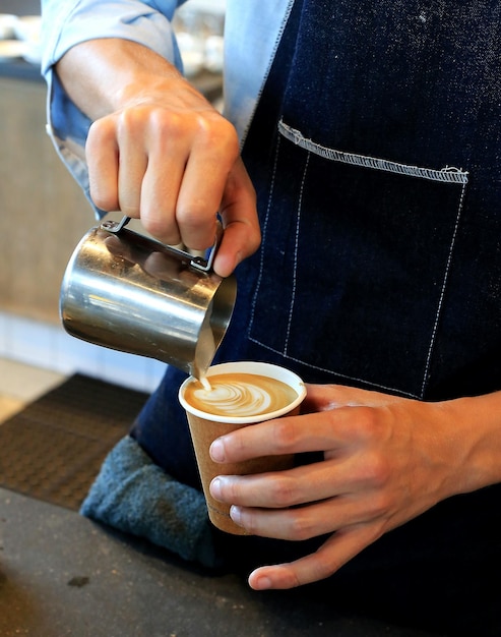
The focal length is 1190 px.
In the real world, how long is the stainless steel milk pitcher?

It measures roughly 0.100 meters.

In the actual world, the apron pocket at (356, 263) is how far from the stainless steel milk pitcher at (145, 298)?

The distance is about 0.190 meters.

how wide would u say the stainless steel milk pitcher is

Around 0.066 meters across.

Is the apron pocket more than 0.1 meters in width? (Y/N)

Y.

Along the viewing direction, how far away is the kraft paper cup at (228, 424)?

Estimated at 0.682 meters.

Depth estimate for the apron pocket, please.

I'd say 0.828 meters.

Tell me the width of the kraft paper cup at (228, 424) in the real world.

Just about 0.073 meters.

